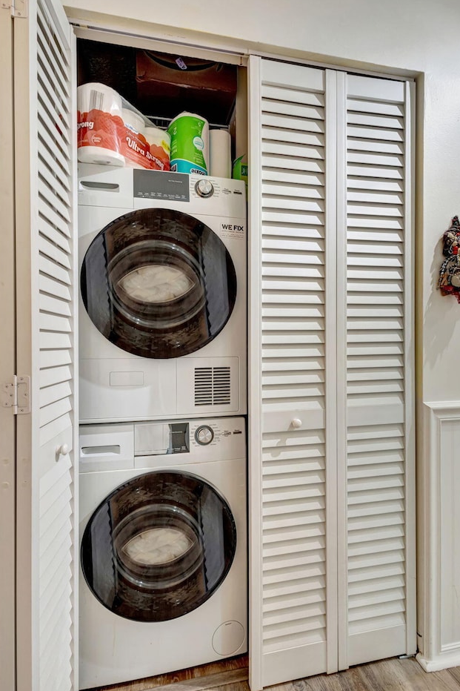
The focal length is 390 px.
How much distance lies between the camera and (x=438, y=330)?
4.84 feet

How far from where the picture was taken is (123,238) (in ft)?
4.25

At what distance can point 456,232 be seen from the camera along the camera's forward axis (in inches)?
57.3

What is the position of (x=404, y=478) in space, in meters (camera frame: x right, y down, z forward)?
(0.67, 0.51, 1.48)

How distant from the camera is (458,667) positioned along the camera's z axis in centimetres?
142

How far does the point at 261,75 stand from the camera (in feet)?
4.29

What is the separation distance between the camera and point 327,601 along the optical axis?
54.8 inches

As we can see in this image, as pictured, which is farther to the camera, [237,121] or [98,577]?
[237,121]

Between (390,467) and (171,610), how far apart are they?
938 mm

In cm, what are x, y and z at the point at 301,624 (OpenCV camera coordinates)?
(26, 100, 138)

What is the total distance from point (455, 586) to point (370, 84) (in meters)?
1.90

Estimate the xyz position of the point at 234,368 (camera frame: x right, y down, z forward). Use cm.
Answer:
(2, 8, 141)

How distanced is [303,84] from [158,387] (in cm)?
116

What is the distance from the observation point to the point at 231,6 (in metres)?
1.25

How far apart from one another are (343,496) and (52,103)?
1.54 metres

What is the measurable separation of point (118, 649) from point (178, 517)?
0.47 metres

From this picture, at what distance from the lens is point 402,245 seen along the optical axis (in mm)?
1469

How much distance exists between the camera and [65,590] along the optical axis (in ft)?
3.69

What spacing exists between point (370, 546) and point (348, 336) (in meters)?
0.79
